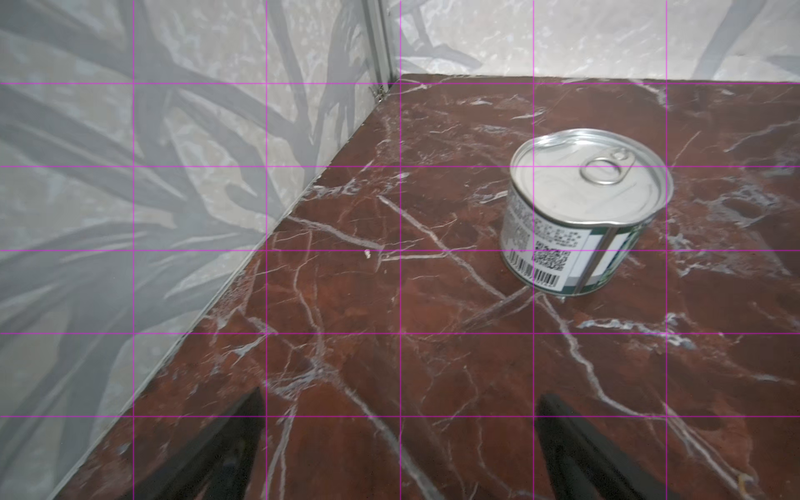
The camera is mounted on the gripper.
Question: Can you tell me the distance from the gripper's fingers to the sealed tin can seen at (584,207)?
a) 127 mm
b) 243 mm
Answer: a

